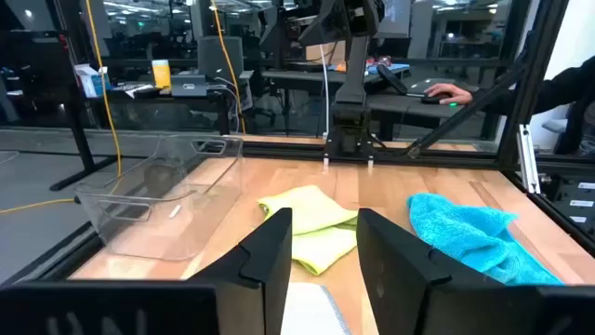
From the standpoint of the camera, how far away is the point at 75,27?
10.667 feet

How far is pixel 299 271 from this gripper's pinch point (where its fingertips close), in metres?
0.321

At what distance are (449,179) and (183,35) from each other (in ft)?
11.977

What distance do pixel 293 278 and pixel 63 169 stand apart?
3.517 metres

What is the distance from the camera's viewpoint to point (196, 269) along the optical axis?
1.350 feet

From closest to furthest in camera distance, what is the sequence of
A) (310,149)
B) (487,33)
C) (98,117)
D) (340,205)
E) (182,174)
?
1. (340,205)
2. (182,174)
3. (310,149)
4. (487,33)
5. (98,117)

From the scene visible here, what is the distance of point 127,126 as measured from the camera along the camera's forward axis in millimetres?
3706

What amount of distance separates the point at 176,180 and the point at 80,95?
2.151m

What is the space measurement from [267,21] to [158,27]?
145.62 inches

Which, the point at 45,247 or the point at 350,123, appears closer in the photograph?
the point at 350,123

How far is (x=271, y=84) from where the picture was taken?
1.308 m

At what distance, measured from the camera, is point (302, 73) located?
1262mm

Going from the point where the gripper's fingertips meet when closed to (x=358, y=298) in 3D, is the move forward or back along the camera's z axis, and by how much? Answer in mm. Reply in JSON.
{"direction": "forward", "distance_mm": 252}

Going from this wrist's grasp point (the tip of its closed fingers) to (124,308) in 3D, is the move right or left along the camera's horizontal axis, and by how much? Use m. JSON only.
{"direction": "left", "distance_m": 0.030}

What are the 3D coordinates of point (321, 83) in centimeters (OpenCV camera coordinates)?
(8.2, -34.5, 118.7)

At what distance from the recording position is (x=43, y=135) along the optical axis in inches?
154.65

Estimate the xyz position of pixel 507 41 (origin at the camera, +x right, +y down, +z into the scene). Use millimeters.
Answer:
(2228, -1393, 3206)

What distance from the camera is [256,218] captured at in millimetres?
528

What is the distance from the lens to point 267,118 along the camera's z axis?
3530 mm

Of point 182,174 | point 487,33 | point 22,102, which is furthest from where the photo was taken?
point 487,33

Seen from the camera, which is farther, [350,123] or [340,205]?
[350,123]

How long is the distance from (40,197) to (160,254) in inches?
110.93

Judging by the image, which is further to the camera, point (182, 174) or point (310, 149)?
point (310, 149)

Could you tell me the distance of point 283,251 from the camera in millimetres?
78

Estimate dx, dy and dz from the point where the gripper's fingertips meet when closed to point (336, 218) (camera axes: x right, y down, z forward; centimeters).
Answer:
(4.8, 5.8, 38.4)

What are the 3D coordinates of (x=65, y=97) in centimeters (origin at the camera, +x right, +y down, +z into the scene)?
(-173.6, -54.4, 220.0)

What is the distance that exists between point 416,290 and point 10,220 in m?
2.938
